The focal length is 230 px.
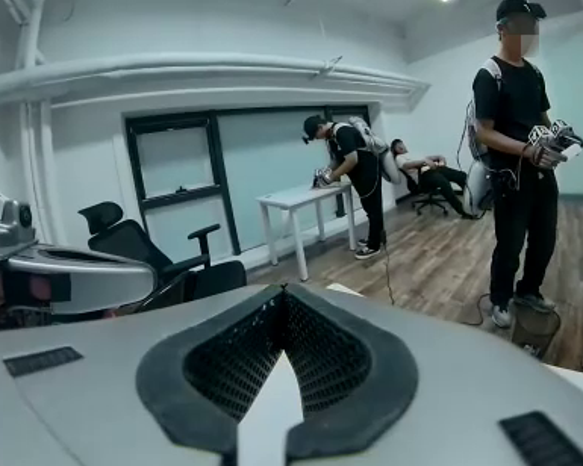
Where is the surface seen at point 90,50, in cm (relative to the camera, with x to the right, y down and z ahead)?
(-175.7, -144.6, 114.6)

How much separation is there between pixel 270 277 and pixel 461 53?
4.20 metres

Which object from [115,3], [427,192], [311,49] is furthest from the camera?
[427,192]

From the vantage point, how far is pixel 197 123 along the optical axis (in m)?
2.16

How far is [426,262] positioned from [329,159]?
1.94 meters

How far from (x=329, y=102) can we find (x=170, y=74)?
2.07 metres

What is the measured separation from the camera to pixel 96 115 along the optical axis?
4.766 feet

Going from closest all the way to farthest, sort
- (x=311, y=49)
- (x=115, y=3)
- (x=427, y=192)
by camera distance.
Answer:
(x=115, y=3) → (x=311, y=49) → (x=427, y=192)

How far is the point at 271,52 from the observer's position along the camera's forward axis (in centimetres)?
200.7

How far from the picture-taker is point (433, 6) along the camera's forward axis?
222.2 centimetres

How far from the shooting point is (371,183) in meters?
2.04

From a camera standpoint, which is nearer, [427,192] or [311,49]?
[311,49]

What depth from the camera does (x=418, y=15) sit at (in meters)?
2.51

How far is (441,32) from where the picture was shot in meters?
2.41

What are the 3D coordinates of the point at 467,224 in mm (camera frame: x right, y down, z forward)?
(2149, -7, 2466)

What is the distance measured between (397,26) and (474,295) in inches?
174.32

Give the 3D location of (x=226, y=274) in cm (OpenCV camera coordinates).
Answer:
(-41.0, 27.3, 145.7)

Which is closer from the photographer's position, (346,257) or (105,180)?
(105,180)

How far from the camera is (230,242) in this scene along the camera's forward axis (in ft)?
8.79

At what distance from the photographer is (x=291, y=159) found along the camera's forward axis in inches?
114.20

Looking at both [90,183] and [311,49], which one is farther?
[311,49]

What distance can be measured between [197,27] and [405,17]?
3.52m

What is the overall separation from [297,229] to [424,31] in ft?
13.25
